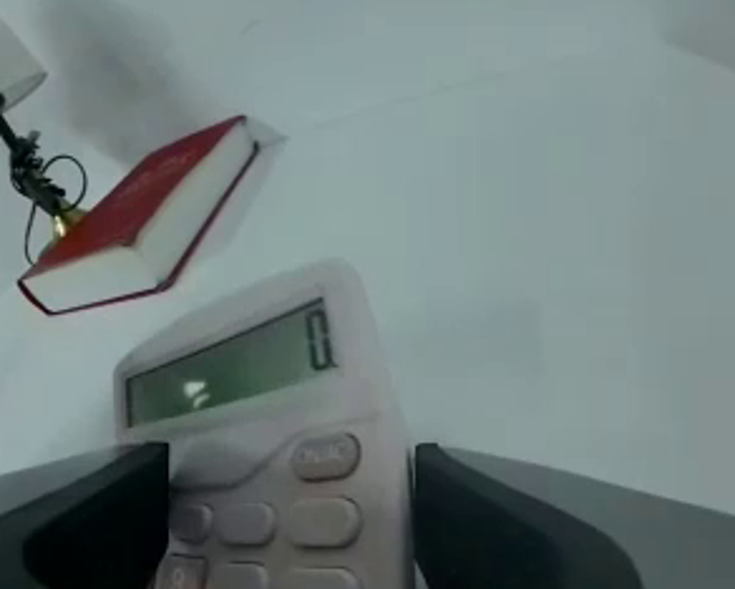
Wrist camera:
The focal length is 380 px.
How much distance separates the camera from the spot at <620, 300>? about 16.2 centimeters
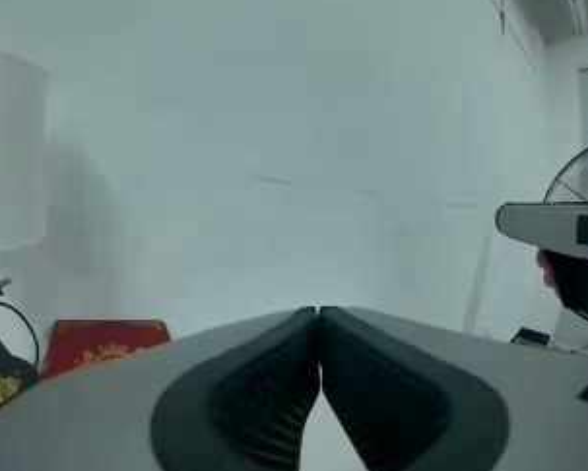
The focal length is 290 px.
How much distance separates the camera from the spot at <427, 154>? about 79.3 centimeters
